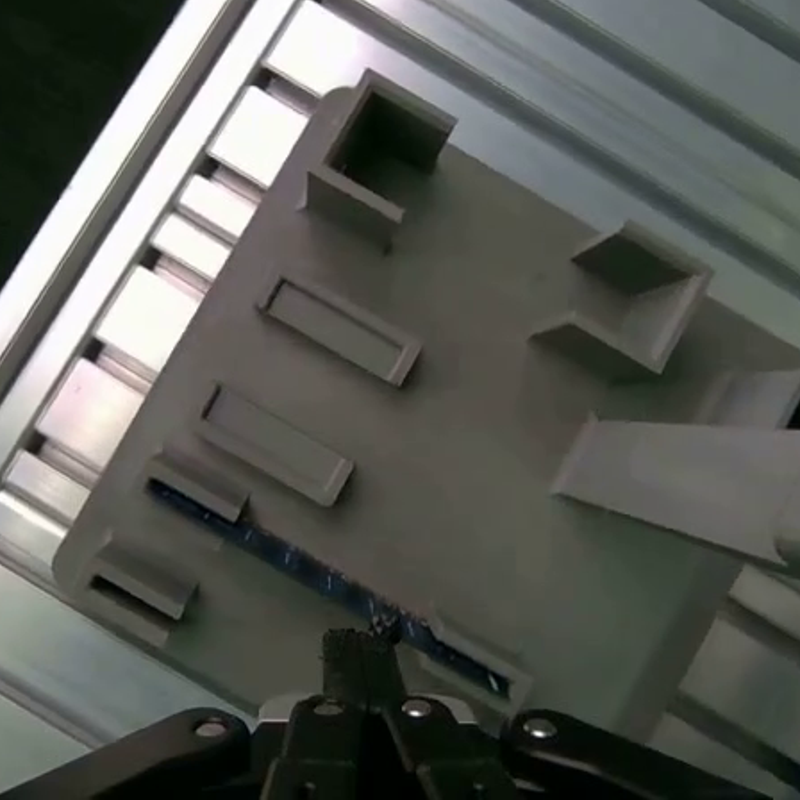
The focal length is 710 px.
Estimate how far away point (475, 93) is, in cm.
26.7
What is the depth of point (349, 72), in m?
0.264
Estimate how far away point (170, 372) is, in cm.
25.1
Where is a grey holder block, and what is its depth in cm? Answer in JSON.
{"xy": [640, 263], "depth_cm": 22.9}
